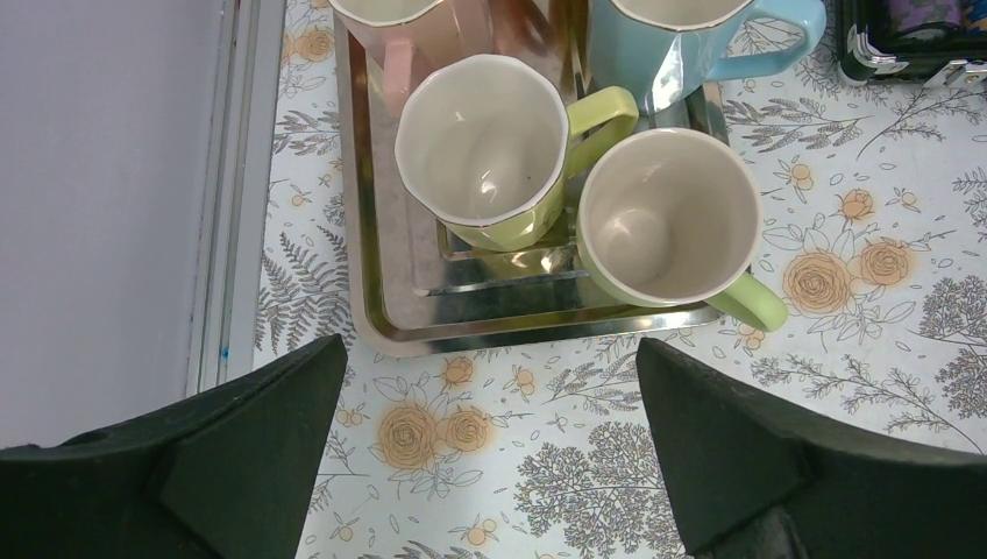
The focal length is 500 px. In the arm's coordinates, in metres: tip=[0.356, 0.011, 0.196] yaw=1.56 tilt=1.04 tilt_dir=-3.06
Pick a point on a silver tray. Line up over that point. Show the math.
Silver tray: at (447, 296)
Where the gripper would land: (532, 358)
Gap right in the image ≈ -0.057 m
Gap up in the image ≈ 0.041 m
Image right, in the arm's axes = (cos(yaw), sin(yaw)) = (cos(1.56), sin(1.56)) = (0.011, 1.000)
Image up, in the arm's axes = (-sin(yaw), cos(yaw)) = (-1.000, 0.011)
Move = gap right × image right + gap up × image up = -0.057 × (0.011, 1.000) + 0.041 × (-1.000, 0.011) = (-0.042, -0.057) m
Goal = tip + move = (0.356, 0.011) + (-0.042, -0.057) = (0.314, -0.046) m
Distance to move = √((-0.042)² + (-0.057)²) = 0.071 m
Lined up before moving (within 0.02 m)? 0.071 ≥ 0.02, so no
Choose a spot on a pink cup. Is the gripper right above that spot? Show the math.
Pink cup: at (419, 35)
Where the gripper would land: (532, 358)
Gap right in the image ≈ -0.050 m
Gap up in the image ≈ 0.162 m
Image right, in the arm's axes = (cos(yaw), sin(yaw)) = (cos(1.56), sin(1.56)) = (0.011, 1.000)
Image up, in the arm's axes = (-sin(yaw), cos(yaw)) = (-1.000, 0.011)
Move = gap right × image right + gap up × image up = -0.050 × (0.011, 1.000) + 0.162 × (-1.000, 0.011) = (-0.163, -0.048) m
Goal = tip + move = (0.356, 0.011) + (-0.163, -0.048) = (0.193, -0.037) m
Distance to move = √((-0.163)² + (-0.048)²) = 0.170 m
Lined up (within 0.02 m)? 0.170 ≥ 0.02, so no
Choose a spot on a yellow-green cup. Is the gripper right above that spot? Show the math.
Yellow-green cup: at (488, 154)
Where the gripper would land: (532, 358)
Gap right in the image ≈ -0.025 m
Gap up in the image ≈ 0.130 m
Image right, in the arm's axes = (cos(yaw), sin(yaw)) = (cos(1.56), sin(1.56)) = (0.011, 1.000)
Image up, in the arm's axes = (-sin(yaw), cos(yaw)) = (-1.000, 0.011)
Move = gap right × image right + gap up × image up = -0.025 × (0.011, 1.000) + 0.130 × (-1.000, 0.011) = (-0.130, -0.024) m
Goal = tip + move = (0.356, 0.011) + (-0.130, -0.024) = (0.226, -0.013) m
Distance to move = √((-0.130)² + (-0.024)²) = 0.132 m
Lined up (within 0.02 m)? 0.132 ≥ 0.02, so no
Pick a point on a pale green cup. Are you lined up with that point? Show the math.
Pale green cup: at (669, 203)
Where the gripper would land: (532, 358)
Gap right in the image ≈ 0.086 m
Gap up in the image ≈ 0.093 m
Image right, in the arm's axes = (cos(yaw), sin(yaw)) = (cos(1.56), sin(1.56)) = (0.011, 1.000)
Image up, in the arm's axes = (-sin(yaw), cos(yaw)) = (-1.000, 0.011)
Move = gap right × image right + gap up × image up = 0.086 × (0.011, 1.000) + 0.093 × (-1.000, 0.011) = (-0.092, 0.087) m
Goal = tip + move = (0.356, 0.011) + (-0.092, 0.087) = (0.264, 0.098) m
Distance to move = √((-0.092)² + 0.087²) = 0.127 m
Lined up (within 0.02 m)? 0.127 ≥ 0.02, so no
